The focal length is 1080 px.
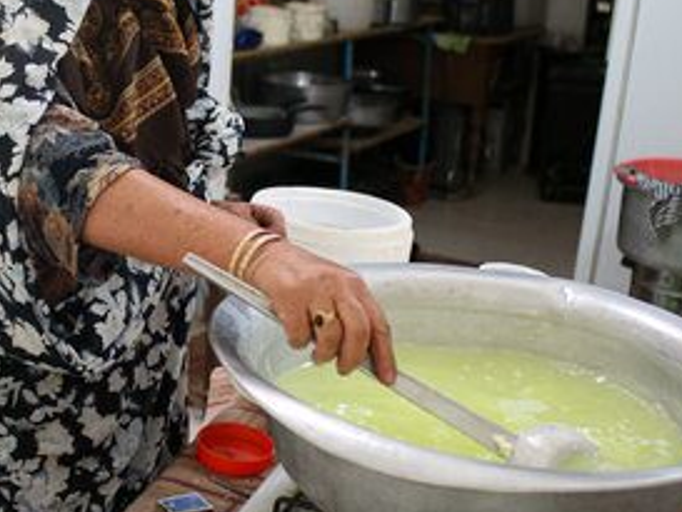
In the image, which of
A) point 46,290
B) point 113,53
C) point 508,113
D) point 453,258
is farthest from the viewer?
point 508,113

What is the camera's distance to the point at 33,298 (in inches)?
44.8

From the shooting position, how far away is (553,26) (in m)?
7.97

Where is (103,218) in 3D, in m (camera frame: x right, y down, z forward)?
(-0.23, -0.04, 1.02)

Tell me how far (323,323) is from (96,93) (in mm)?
606

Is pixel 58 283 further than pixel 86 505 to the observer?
No

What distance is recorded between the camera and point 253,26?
16.0 ft

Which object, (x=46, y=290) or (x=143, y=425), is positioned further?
(x=143, y=425)

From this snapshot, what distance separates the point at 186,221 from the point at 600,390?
0.53 m

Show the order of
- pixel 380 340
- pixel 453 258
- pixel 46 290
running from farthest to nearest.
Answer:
pixel 453 258 > pixel 46 290 > pixel 380 340

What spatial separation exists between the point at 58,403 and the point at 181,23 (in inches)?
22.4

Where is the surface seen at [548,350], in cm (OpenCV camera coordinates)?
(24, 11, 130)

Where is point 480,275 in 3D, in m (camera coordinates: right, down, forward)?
(0.16, 0.02, 1.28)

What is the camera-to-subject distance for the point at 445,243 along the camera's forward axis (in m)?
6.03

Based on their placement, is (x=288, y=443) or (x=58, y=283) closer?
(x=288, y=443)

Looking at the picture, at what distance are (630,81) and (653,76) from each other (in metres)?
0.08

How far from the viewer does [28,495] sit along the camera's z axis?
1403mm

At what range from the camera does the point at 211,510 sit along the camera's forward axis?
126 cm

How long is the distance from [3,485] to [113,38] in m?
0.61

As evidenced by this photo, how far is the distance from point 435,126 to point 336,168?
111cm

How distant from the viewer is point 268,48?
15.8 feet

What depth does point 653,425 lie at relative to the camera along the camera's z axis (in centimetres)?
118

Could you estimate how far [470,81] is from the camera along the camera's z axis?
6773mm
